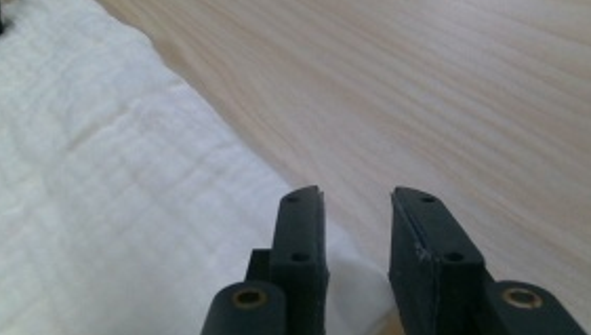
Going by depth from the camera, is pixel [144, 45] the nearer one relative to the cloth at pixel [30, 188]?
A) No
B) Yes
A)
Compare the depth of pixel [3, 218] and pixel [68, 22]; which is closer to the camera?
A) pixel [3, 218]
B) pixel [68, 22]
A)
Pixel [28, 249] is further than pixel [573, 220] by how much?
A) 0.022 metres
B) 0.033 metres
B)
